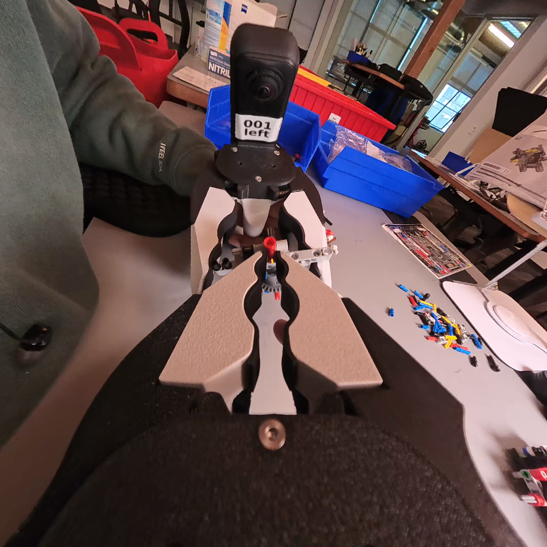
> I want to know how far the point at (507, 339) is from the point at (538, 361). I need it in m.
0.050 meters.
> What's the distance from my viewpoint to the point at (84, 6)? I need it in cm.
80.4 centimeters.
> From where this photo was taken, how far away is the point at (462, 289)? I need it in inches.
17.4 inches.
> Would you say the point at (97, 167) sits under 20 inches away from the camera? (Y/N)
Y.
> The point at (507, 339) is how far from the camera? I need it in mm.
377 millimeters.
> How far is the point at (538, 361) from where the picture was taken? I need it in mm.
365 millimeters.
